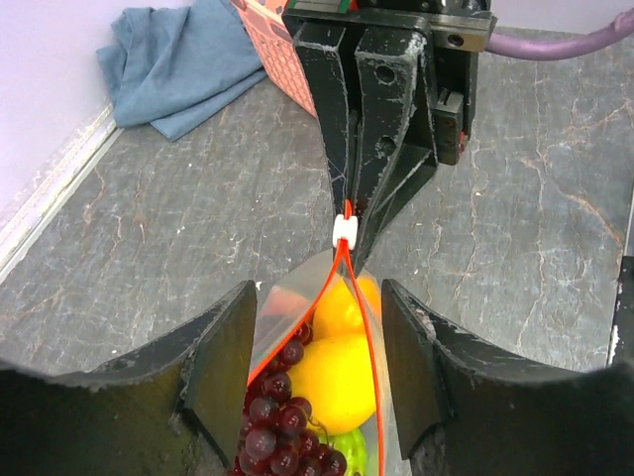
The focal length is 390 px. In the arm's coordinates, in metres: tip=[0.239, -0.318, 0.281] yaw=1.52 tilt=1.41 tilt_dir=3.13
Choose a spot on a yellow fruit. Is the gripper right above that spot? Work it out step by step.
Yellow fruit: pixel (331, 382)
Where the gripper would land: (362, 368)
Gap right in the image ≈ -0.022 m
Gap up in the image ≈ -0.010 m
Image right, in the arm's axes = (cos(yaw), sin(yaw)) = (cos(1.52), sin(1.52)) = (0.051, 0.999)
Image up, in the arm's axes = (-sin(yaw), cos(yaw)) = (-0.999, 0.051)
Move = gap right × image right + gap up × image up = -0.022 × (0.051, 0.999) + (-0.010) × (-0.999, 0.051) = (0.009, -0.022) m
Target = tip + move = (0.239, -0.318) + (0.009, -0.022) = (0.248, -0.340) m
Length of the move = √(0.009² + (-0.022)²) = 0.024 m
Lined up (within 0.02 m)? 0.024 ≥ 0.02, so no
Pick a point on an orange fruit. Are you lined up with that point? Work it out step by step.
Orange fruit: pixel (342, 306)
Where the gripper would land: (362, 368)
Gap right in the image ≈ -0.015 m
Gap up in the image ≈ 0.050 m
Image right, in the arm's axes = (cos(yaw), sin(yaw)) = (cos(1.52), sin(1.52)) = (0.051, 0.999)
Image up, in the arm's axes = (-sin(yaw), cos(yaw)) = (-0.999, 0.051)
Move = gap right × image right + gap up × image up = -0.015 × (0.051, 0.999) + 0.050 × (-0.999, 0.051) = (-0.051, -0.012) m
Target = tip + move = (0.239, -0.318) + (-0.051, -0.012) = (0.188, -0.330) m
Length of the move = √((-0.051)² + (-0.012)²) = 0.052 m
Lined up (within 0.02 m)? 0.052 ≥ 0.02, so no
